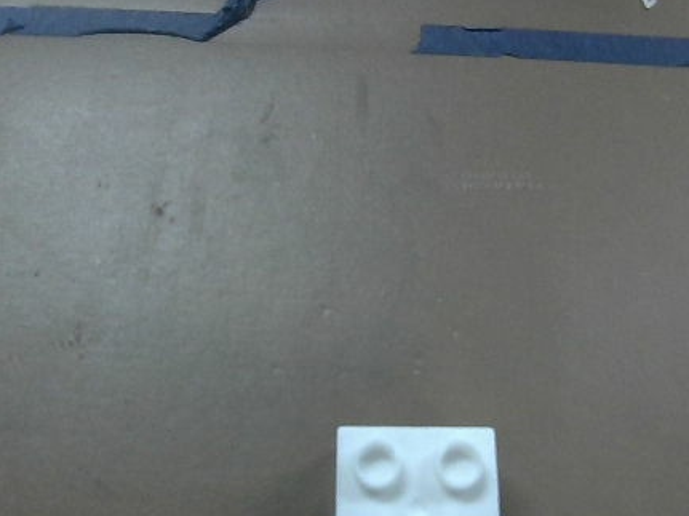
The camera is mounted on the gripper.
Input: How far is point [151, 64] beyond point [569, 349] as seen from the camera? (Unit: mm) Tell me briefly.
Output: Around 32 millimeters, I think.
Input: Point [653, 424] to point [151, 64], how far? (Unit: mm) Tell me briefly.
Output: Around 160 millimeters.
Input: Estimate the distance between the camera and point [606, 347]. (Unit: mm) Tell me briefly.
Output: Depth: 178 millimeters.
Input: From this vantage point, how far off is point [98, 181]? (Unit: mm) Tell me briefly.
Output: 195 millimeters from the camera.
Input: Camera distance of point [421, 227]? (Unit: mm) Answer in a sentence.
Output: It's 190 millimeters away.
